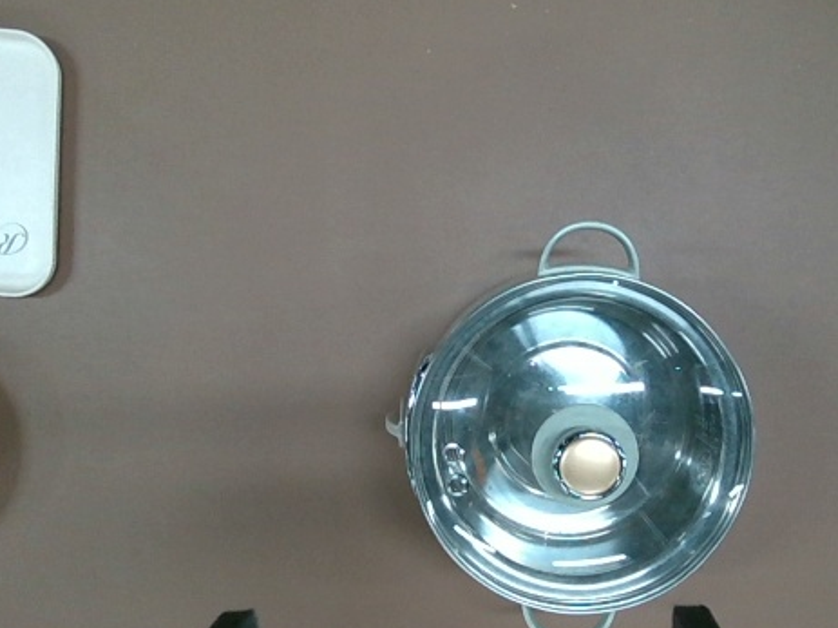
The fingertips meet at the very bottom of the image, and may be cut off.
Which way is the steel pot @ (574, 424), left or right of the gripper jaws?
Right
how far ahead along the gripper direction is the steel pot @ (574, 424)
11.2 in
